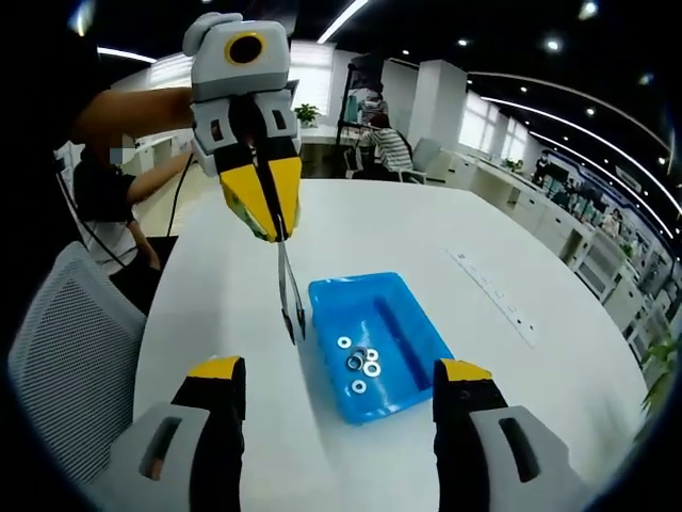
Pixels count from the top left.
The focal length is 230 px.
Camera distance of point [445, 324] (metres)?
Maybe 0.300 metres.
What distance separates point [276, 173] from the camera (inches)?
It's about 4.7 inches away.
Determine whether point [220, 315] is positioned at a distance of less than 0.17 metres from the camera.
no
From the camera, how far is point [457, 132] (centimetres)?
The camera is 345.3 centimetres from point [457, 132].
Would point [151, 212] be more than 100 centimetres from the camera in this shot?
yes
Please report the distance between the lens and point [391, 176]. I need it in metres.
Maybe 2.004 metres.
